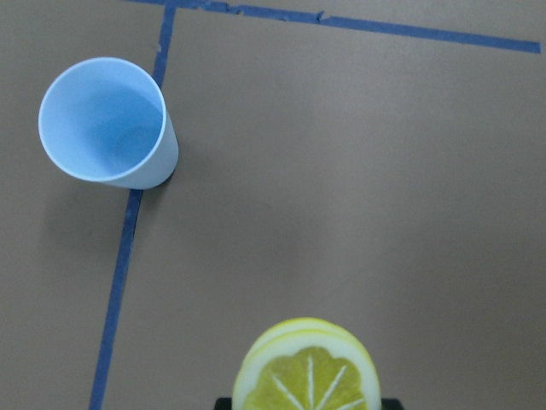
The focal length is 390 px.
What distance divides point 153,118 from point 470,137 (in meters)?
0.256

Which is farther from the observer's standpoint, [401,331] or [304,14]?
[304,14]

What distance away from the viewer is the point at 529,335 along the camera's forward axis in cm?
30.4

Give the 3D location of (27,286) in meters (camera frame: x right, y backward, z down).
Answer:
(-0.189, -0.302, 0.064)

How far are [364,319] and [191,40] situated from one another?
26.8 centimetres

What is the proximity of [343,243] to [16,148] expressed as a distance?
0.274 m

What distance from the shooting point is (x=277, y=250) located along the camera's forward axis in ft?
1.018

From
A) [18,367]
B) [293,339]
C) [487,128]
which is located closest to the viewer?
[293,339]

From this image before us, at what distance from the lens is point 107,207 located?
31.2cm

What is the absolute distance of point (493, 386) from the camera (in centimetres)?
29.8

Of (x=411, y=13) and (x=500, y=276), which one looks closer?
(x=500, y=276)

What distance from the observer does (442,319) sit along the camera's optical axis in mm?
305

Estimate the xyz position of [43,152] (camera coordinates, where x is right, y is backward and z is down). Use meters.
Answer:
(-0.186, -0.318, -0.041)

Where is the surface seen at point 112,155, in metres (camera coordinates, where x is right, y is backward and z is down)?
(-0.129, -0.313, -0.038)

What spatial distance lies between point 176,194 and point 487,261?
253 mm

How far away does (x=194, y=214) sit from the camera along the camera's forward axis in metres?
0.313

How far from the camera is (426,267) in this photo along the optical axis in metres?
0.310

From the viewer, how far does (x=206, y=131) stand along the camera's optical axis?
323 mm

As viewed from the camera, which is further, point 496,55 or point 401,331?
point 496,55

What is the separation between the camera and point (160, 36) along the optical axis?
33.4 cm

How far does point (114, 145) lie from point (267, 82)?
134 mm

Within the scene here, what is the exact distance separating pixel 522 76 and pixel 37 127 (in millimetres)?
407

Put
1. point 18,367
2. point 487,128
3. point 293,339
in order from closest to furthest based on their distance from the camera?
point 293,339 < point 18,367 < point 487,128
